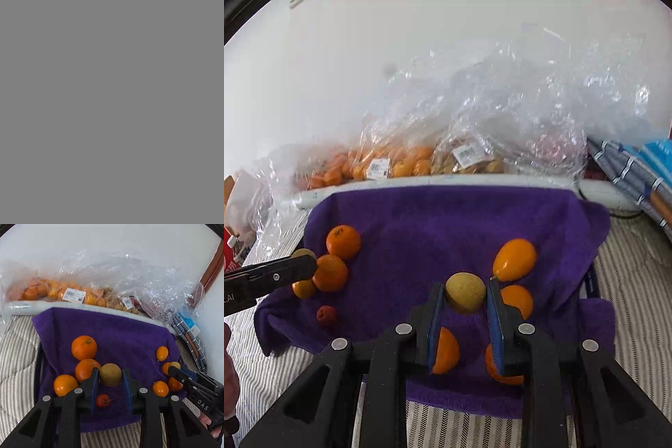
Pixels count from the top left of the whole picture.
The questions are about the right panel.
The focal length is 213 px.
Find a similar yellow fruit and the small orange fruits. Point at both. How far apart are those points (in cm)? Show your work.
Similar yellow fruit: pixel (464, 293), depth ≈ 11.2 cm
Small orange fruits: pixel (515, 259), depth ≈ 16.8 cm
Difference in the image plane ≈ 4.3 cm
Depth difference = 16.8 − 11.2 = 5.6 cm
Straight-line distance = √(difference in the image plane² + depth difference²) = √(4.3² + 5.6²) = 7.1 cm
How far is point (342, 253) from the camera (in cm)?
20.6
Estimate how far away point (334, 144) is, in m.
0.37
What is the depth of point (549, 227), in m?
0.20
